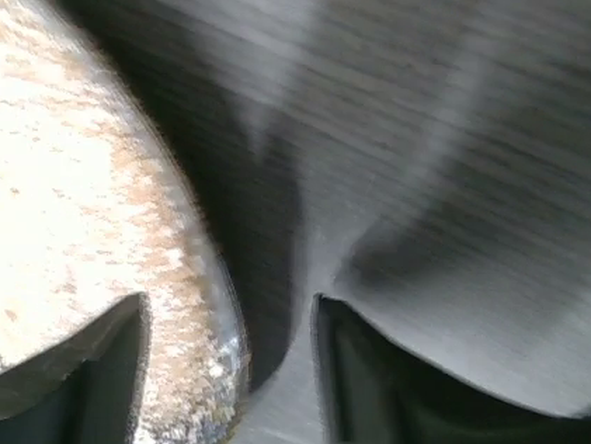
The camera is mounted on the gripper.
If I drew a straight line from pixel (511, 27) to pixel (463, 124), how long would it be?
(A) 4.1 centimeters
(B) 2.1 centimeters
(B) 2.1 centimeters
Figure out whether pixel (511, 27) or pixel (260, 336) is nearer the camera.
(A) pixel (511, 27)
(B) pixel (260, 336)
(A) pixel (511, 27)
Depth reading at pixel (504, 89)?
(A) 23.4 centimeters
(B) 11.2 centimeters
(B) 11.2 centimeters
